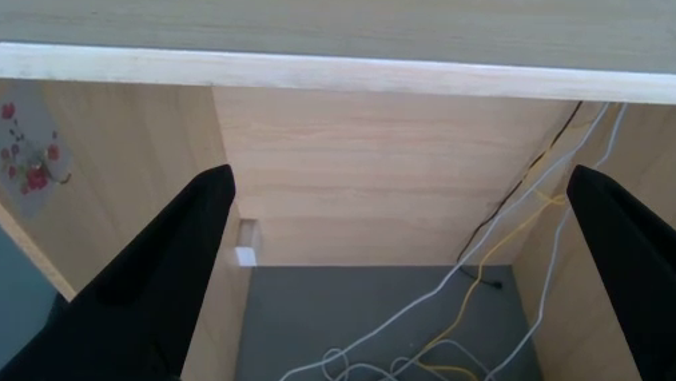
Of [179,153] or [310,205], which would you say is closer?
[179,153]

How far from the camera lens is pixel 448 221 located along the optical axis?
1063mm

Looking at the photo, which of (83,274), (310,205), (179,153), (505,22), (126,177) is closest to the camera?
(505,22)

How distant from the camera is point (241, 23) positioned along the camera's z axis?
23.8cm

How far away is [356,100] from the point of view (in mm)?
821

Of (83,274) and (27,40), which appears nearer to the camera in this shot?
(27,40)

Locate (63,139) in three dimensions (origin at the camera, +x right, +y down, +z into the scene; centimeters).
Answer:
(-21.7, -4.0, 36.4)

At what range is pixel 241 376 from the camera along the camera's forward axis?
101.5 cm

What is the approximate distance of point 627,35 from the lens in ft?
0.799

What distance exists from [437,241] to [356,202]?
0.854ft

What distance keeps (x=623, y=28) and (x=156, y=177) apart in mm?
499

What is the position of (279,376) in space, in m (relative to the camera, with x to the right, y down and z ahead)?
(-0.134, 0.431, 1.017)

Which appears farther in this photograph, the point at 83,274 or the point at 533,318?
the point at 533,318

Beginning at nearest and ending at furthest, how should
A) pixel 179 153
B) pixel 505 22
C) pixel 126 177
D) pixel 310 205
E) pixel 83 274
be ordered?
1. pixel 505 22
2. pixel 83 274
3. pixel 126 177
4. pixel 179 153
5. pixel 310 205

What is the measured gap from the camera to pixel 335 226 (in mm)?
1079

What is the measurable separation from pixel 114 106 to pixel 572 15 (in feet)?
1.339

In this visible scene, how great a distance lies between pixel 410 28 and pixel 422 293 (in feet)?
3.259

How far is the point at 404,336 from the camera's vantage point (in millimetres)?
1079

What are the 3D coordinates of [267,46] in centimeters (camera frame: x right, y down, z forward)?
(-3.5, -7.2, 22.6)

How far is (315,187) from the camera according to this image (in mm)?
980

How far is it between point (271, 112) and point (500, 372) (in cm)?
80.8

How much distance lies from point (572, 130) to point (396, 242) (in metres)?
0.497

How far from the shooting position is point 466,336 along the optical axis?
1081 mm
